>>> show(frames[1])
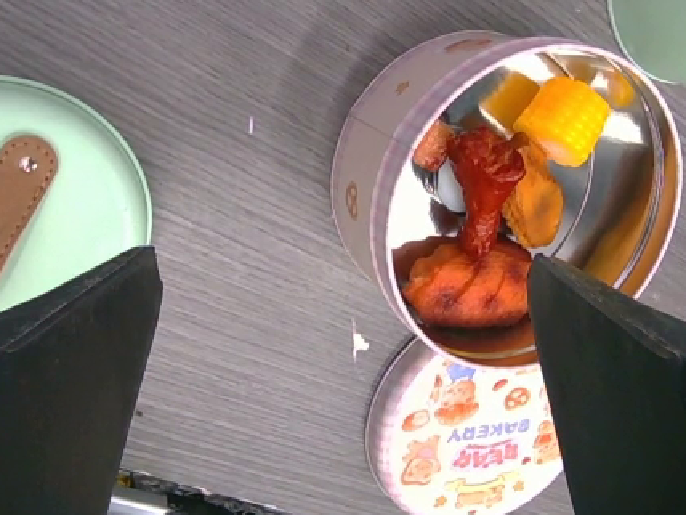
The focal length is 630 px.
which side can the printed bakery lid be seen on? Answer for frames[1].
right
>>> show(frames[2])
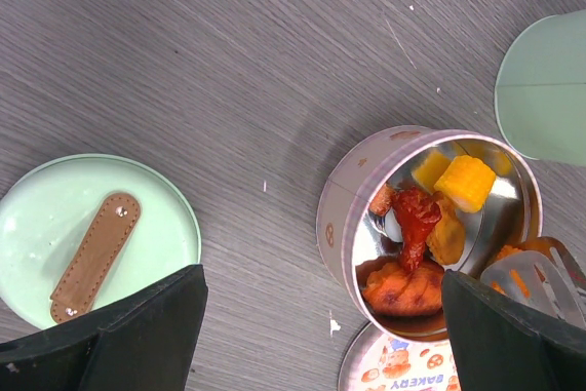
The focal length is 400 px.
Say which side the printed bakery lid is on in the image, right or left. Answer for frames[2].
right
